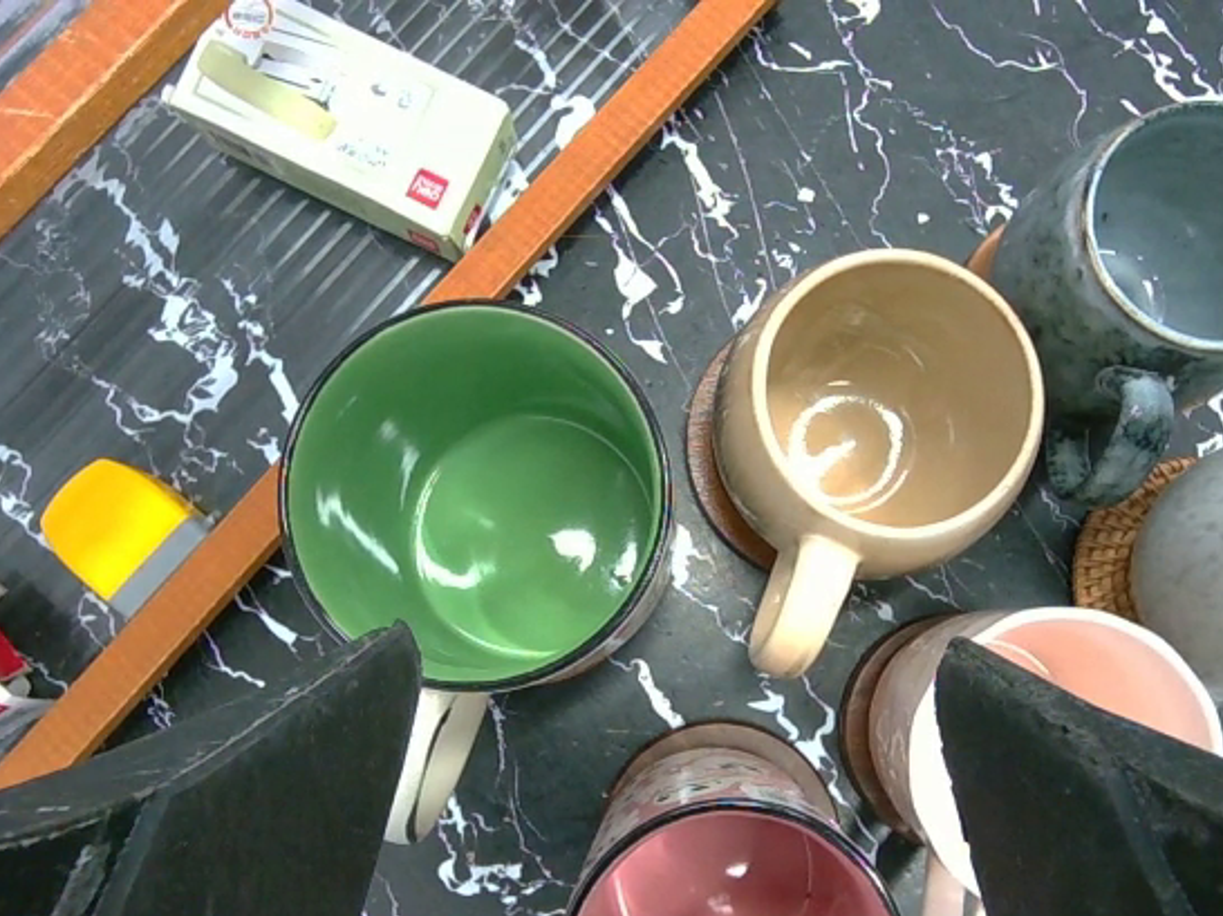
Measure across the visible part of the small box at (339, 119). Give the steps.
Physical size ≈ 6.1 cm
Endpoints: (305, 191), (377, 42)
Apparent size = √((377 − 305)² + (191 − 42)²) = 165 px
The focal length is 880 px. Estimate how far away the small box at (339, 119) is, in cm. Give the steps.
Depth = focal length × physical size ÷ apparent size = 880 × 6.1 ÷ 165 = 32.5 cm
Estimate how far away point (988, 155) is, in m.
0.362
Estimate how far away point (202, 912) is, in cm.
8.5
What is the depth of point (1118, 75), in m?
0.366
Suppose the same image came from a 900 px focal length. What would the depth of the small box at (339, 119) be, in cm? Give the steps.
Depth = focal length × physical size ÷ apparent size = 900 × 6.1 ÷ 165 = 33.3 cm
